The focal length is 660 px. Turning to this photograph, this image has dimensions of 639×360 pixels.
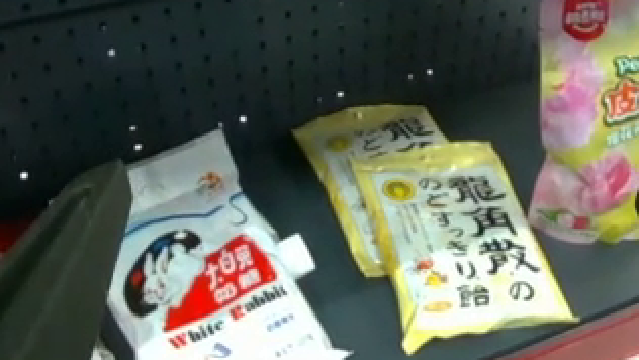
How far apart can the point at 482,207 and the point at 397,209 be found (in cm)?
7.2

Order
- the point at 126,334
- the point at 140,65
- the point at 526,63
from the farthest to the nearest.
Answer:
the point at 526,63
the point at 140,65
the point at 126,334

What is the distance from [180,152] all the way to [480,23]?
1.047 feet

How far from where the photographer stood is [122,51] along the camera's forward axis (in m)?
0.53

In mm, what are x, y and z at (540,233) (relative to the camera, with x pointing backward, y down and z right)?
(-551, 46, 186)

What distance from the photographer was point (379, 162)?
57.6 cm

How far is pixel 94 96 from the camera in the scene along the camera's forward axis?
21.45 inches

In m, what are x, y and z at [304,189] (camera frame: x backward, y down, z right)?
(-0.589, 0.009, -0.014)

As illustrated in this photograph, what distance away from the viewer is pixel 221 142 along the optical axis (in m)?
0.54

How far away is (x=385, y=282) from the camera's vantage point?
0.51m

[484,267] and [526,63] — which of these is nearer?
[484,267]

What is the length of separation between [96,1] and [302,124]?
0.717 ft

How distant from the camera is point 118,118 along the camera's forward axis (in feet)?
1.85

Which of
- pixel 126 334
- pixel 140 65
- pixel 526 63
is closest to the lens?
pixel 126 334

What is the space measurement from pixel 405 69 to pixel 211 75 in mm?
191

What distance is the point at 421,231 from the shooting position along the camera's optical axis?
51.5 cm

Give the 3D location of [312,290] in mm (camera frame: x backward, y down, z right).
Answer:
(-509, 86, -6)

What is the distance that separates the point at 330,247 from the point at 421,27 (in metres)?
0.23

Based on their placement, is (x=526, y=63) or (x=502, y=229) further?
(x=526, y=63)

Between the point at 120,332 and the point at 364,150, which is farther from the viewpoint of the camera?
the point at 364,150

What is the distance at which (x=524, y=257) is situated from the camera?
507 mm

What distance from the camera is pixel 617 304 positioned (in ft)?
1.64

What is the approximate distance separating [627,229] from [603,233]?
20 mm
